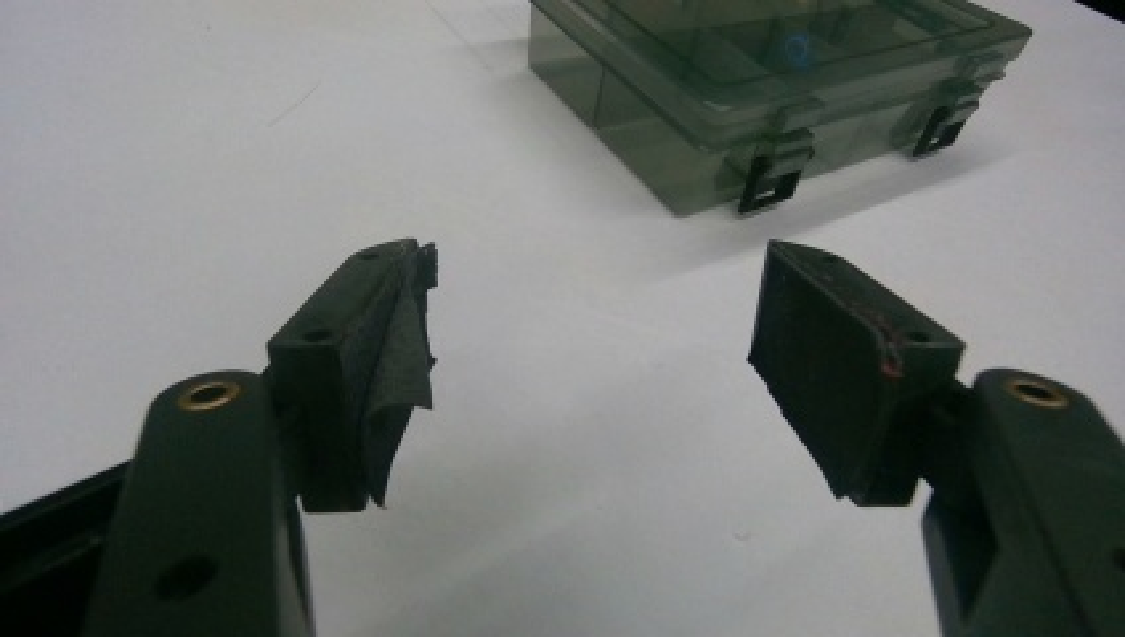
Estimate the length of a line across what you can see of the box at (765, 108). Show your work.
Real span ≈ 18.8 cm
Endpoints: (571, 108), (977, 108)
Span in pixels = 977 - 571 = 406 px
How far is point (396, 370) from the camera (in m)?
0.09
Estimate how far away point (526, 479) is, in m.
0.15
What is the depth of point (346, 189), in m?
0.21
